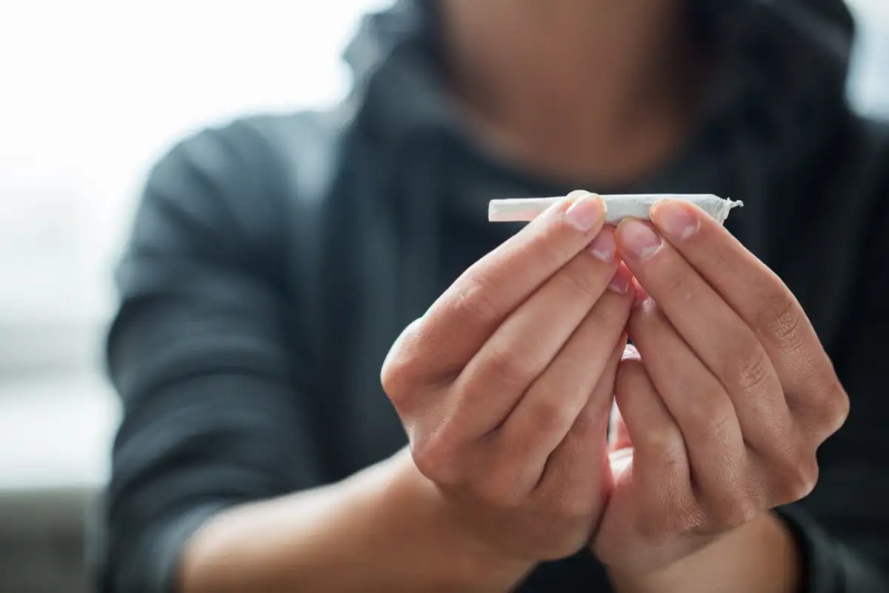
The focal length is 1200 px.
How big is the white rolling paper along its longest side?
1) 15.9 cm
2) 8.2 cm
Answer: 2
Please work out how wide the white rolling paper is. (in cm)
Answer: 0.9 cm.
